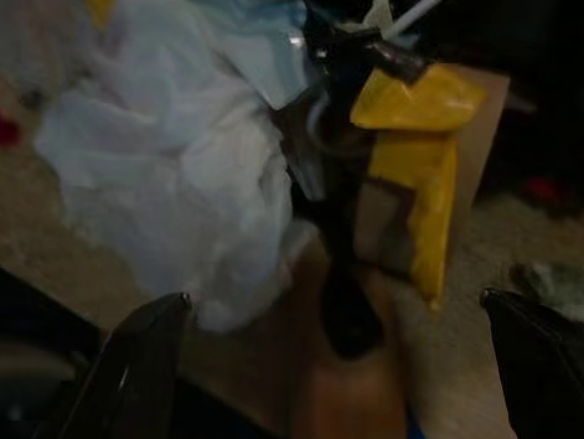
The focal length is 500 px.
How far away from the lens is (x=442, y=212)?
0.138 m

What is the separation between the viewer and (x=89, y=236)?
0.234 meters

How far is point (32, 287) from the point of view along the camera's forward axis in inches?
9.06

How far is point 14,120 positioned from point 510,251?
253mm

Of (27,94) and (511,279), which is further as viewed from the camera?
(27,94)

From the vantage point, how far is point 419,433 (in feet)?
0.602

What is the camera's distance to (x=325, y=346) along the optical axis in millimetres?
181

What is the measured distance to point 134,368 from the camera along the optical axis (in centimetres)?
7.8

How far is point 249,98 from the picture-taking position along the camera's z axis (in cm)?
15.8

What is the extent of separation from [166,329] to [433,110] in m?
0.090

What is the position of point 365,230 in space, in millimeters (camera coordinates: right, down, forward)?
(26, 4, 180)

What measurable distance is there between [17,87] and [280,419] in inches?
8.84

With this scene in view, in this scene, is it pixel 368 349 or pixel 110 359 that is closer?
pixel 110 359

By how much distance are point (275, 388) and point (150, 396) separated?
12.3cm

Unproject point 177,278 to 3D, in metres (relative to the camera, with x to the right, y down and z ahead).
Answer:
(-0.039, 0.020, 0.171)

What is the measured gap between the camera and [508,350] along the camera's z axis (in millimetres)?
95

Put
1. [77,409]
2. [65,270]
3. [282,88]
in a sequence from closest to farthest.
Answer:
[77,409] < [282,88] < [65,270]

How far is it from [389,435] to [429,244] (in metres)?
0.073

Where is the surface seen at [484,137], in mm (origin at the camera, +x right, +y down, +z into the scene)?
(54, -23, 142)

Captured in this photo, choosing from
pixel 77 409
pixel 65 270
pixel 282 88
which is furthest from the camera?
pixel 65 270

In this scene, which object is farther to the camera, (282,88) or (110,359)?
(282,88)

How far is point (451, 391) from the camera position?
187 millimetres
